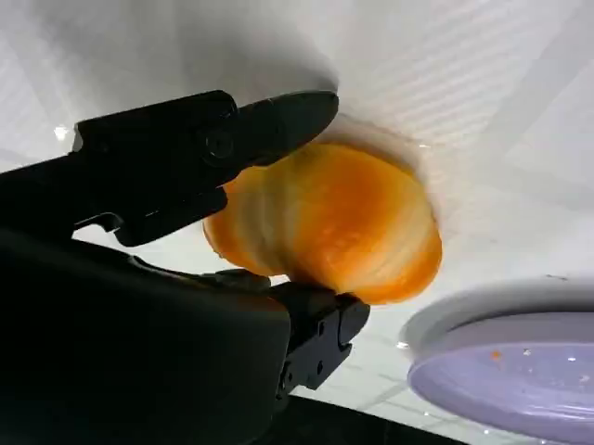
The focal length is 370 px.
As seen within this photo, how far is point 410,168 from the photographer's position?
0.472 feet

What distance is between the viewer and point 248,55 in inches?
4.96

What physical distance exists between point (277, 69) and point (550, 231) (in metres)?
0.13

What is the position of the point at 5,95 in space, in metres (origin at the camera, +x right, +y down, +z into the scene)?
(-0.136, -0.061, 0.168)

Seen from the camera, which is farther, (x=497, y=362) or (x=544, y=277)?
(x=497, y=362)

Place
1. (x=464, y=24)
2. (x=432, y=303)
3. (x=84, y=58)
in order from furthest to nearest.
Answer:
(x=432, y=303)
(x=84, y=58)
(x=464, y=24)

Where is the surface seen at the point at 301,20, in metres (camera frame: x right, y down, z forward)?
(0.001, -0.064, 0.113)

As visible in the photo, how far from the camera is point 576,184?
13.2 cm

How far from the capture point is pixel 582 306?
17.8cm

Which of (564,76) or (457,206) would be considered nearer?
(564,76)

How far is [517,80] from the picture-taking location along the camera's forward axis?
0.11 metres

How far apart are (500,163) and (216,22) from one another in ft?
0.37

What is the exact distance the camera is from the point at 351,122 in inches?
5.35

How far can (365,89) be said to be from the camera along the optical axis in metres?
0.12

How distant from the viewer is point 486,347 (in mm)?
186

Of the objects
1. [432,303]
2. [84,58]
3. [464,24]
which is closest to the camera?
[464,24]

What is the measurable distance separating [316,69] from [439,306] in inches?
6.02

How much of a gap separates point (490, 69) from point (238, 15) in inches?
3.19

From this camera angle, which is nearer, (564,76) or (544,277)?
(564,76)

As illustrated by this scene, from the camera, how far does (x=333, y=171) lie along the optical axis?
0.407 ft

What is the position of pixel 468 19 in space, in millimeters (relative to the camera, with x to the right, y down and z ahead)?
(48, -58, 102)

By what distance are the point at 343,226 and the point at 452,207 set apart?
61 millimetres

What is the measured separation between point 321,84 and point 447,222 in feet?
0.27
